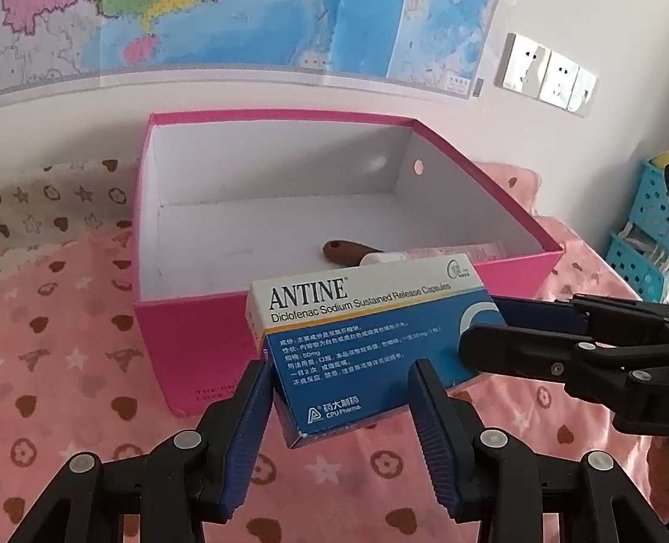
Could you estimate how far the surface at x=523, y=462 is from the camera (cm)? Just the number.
6.5
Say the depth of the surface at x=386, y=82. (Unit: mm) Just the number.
394
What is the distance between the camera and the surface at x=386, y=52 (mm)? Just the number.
368
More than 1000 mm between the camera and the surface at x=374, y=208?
no
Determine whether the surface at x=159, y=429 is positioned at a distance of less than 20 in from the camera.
yes
